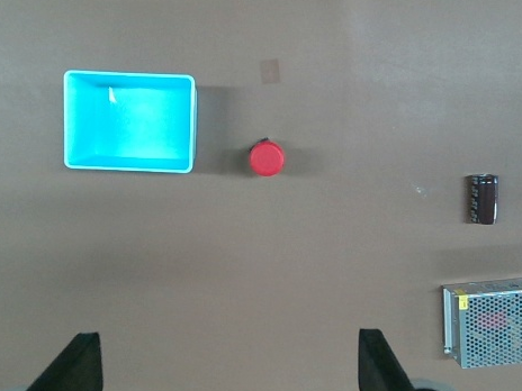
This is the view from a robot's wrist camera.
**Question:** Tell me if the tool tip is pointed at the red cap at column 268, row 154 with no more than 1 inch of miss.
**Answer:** no

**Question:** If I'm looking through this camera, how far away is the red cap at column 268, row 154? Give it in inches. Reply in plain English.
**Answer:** Looks like 18.9 inches.

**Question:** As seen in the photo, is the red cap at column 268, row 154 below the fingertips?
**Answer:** No.

